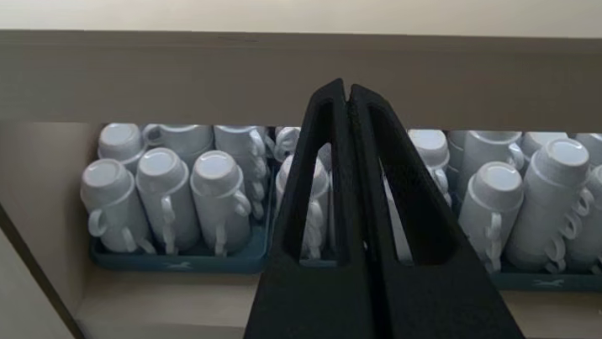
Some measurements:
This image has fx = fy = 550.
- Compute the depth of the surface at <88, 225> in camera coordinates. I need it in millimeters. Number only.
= 747
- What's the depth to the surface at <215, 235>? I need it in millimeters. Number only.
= 815
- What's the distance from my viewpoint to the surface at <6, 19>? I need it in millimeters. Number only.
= 425
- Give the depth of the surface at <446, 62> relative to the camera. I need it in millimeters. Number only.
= 416
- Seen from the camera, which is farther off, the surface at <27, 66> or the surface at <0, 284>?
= surface at <0, 284>
